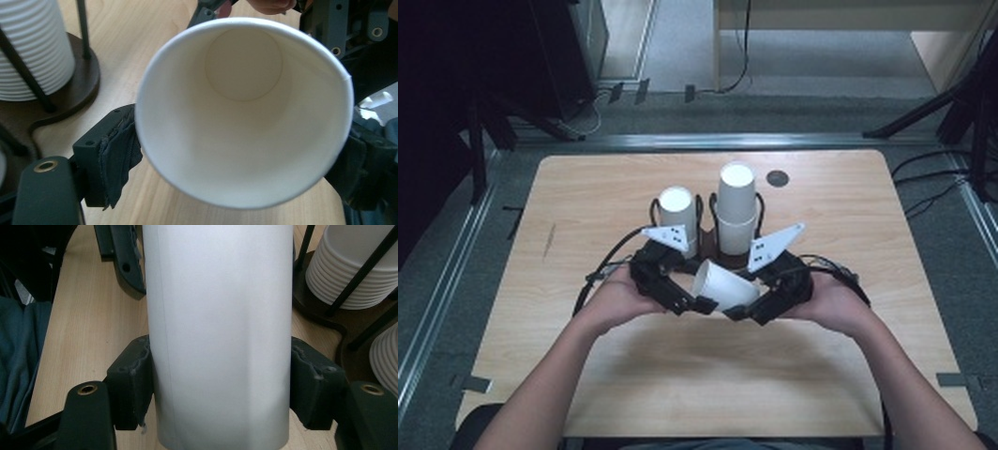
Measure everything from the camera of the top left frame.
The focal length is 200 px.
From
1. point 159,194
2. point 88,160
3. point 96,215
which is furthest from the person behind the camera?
point 159,194

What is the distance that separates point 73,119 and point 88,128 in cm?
1.6

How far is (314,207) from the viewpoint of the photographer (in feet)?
0.686

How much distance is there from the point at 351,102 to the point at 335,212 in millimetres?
220

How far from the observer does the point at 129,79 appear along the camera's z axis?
0.713ft

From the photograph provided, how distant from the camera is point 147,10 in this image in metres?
0.281

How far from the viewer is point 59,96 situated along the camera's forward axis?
0.572 ft

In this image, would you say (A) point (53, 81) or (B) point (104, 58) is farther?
(B) point (104, 58)

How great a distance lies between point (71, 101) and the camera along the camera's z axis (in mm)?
176

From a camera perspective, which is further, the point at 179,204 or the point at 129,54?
the point at 129,54

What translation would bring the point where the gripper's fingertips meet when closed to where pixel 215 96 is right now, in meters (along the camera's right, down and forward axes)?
(0.000, -0.016, 0.007)

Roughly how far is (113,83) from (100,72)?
1.7cm

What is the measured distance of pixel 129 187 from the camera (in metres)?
0.166

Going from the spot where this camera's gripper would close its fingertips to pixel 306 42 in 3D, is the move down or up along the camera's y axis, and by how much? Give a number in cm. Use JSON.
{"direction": "up", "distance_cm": 2.4}

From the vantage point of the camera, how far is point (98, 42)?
0.230 m

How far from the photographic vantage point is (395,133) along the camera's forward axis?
0.248m

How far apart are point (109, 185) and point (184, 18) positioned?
28.1 centimetres

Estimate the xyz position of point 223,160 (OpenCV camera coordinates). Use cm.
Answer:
(1.1, 2.1, 8.9)

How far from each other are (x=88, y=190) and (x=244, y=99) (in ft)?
0.301

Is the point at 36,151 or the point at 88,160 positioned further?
the point at 36,151

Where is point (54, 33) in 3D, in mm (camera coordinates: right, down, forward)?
(-103, -57, 145)

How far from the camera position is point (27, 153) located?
5.79 inches

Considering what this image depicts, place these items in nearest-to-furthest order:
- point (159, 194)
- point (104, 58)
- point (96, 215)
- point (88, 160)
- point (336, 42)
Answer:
point (88, 160) < point (336, 42) < point (96, 215) < point (159, 194) < point (104, 58)

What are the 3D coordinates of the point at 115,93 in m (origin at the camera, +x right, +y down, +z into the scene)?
(-0.084, -0.019, 0.204)

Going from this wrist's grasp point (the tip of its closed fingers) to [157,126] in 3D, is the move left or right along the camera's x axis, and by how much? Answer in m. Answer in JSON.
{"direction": "left", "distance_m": 0.026}

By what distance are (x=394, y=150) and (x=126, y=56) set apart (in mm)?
235

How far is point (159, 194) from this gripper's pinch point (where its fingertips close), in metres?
0.096
